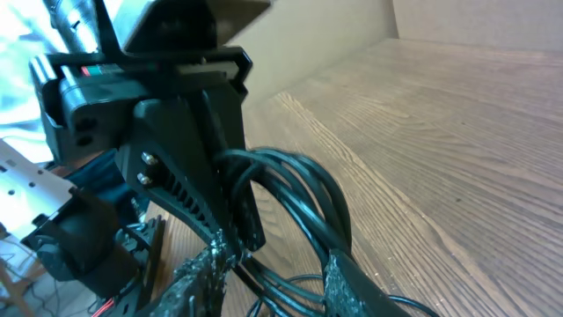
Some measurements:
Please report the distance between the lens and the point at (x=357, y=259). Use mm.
314 mm or so.
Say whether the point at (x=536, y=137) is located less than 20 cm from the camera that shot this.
no
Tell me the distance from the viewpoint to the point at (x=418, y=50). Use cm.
About 73.2 cm.
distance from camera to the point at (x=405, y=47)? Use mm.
792 mm or so.
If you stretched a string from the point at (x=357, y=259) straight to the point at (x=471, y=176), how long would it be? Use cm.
Straight line: 17.2 cm.
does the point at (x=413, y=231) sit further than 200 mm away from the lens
yes
